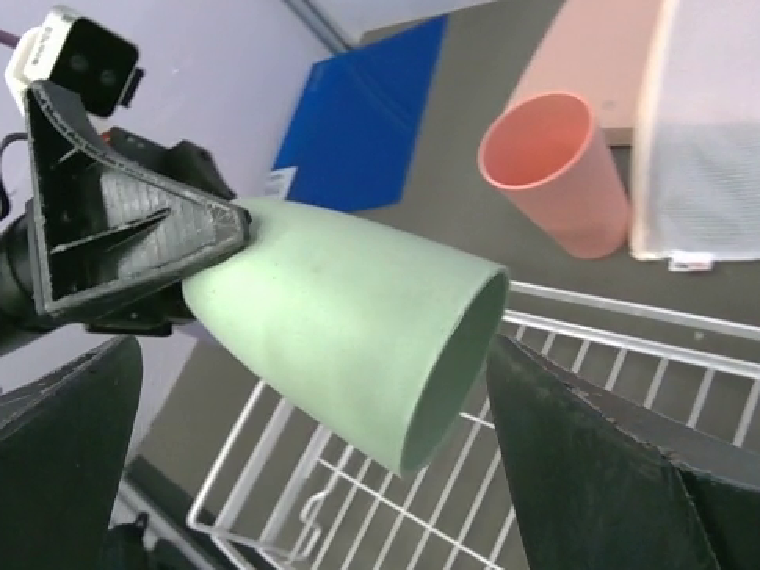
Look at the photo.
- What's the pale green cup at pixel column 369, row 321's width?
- 9.3 centimetres
